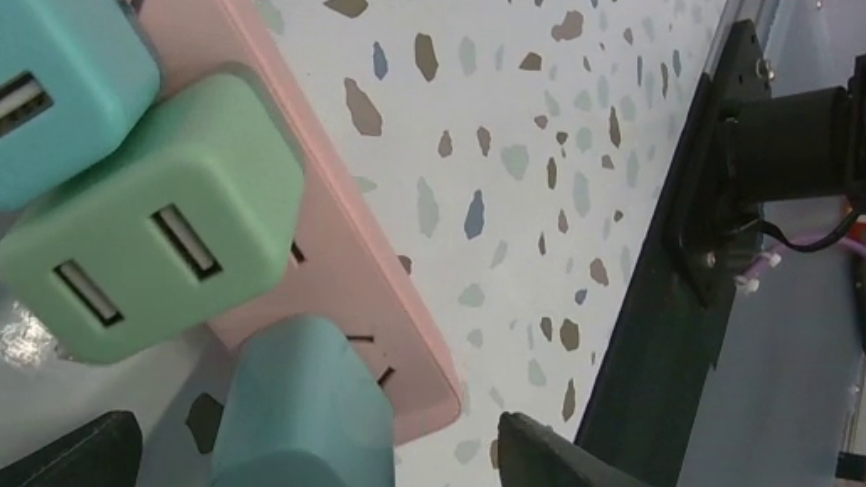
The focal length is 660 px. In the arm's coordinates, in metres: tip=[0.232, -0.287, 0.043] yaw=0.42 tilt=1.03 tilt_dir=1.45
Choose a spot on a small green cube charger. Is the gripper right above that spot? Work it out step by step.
Small green cube charger: at (170, 234)
Going straight down, the gripper lands at: (315, 424)
Offset right in the picture ≈ -0.052 m
Offset up in the picture ≈ 0.036 m
Picture right, in the arm's axes = (cos(yaw), sin(yaw)) = (cos(0.42), sin(0.42)) = (0.913, 0.408)
Picture up, in the arm's axes = (-sin(yaw), cos(yaw)) = (-0.408, 0.913)
Move = offset right × picture right + offset up × picture up = -0.052 × (0.913, 0.408) + 0.036 × (-0.408, 0.913) = (-0.062, 0.012) m
New position = tip + move = (0.232, -0.287) + (-0.062, 0.012) = (0.170, -0.275) m
Length of the move = √((-0.062)² + 0.012²) = 0.063 m
Lined up (within 0.02 m)? 0.063 ≥ 0.02, so no
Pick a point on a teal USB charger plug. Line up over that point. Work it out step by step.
Teal USB charger plug: at (301, 469)
Going straight down, the gripper lands at: (315, 424)
Offset right in the picture ≈ -0.024 m
Offset up in the picture ≈ -0.001 m
Picture right, in the arm's axes = (cos(yaw), sin(yaw)) = (cos(0.42), sin(0.42)) = (0.913, 0.408)
Picture up, in the arm's axes = (-sin(yaw), cos(yaw)) = (-0.408, 0.913)
Move = offset right × picture right + offset up × picture up = -0.024 × (0.913, 0.408) + (-0.001) × (-0.408, 0.913) = (-0.022, -0.011) m
New position = tip + move = (0.232, -0.287) + (-0.022, -0.011) = (0.210, -0.298) m
Length of the move = √((-0.022)² + (-0.011)²) = 0.025 m
Lined up to begin with (within 0.02 m)? 0.025 ≥ 0.02, so no
